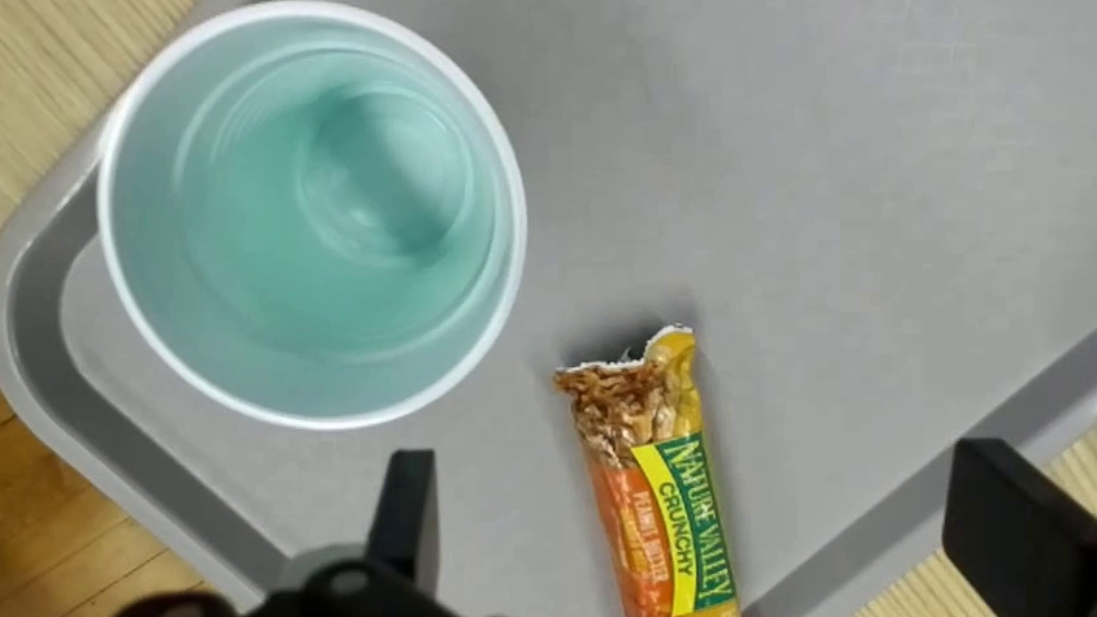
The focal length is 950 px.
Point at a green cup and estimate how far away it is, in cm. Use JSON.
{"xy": [311, 216], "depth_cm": 32.0}
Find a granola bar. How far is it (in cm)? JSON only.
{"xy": [652, 529], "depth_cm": 32.6}
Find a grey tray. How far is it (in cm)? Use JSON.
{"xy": [845, 176], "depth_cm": 31.9}
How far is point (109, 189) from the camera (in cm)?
20.2
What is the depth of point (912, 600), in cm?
36.9
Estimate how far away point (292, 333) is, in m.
0.249
